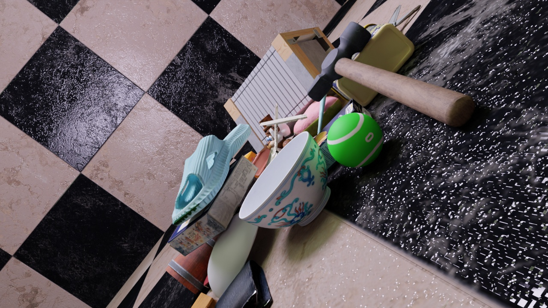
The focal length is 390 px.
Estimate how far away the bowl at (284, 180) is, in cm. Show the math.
Edge pixels: (311, 136), (243, 220)
Real size ≈ 14.5 cm
Size in pixels = √((311 - 243)² + (220 - 136)²) = 108 px
Depth = focal length · real size / size in pixels = 390 · 14.5 / 108 = 52.4 cm
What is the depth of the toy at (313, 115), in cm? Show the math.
Edge pixels: (332, 96), (295, 135)
Real size ≈ 10.5 cm
Size in pixels = √((332 - 295)² + (135 - 96)²) = 54 px
Depth = focal length · real size / size in pixels = 390 · 10.5 / 54 = 75.8 cm
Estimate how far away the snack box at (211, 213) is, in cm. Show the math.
Edge pixels: (255, 166), (180, 252)
Real size ≈ 19.8 cm
Size in pixels = √((255 - 180)² + (252 - 166)²) = 114 px
Depth = focal length · real size / size in pixels = 390 · 19.8 / 114 = 67.7 cm
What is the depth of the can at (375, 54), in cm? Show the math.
Edge pixels: (398, 29), (342, 94)
Real size ≈ 14.6 cm
Size in pixels = √((398 - 342)² + (94 - 29)²) = 86 px
Depth = focal length · real size / size in pixels = 390 · 14.6 / 86 = 66.2 cm
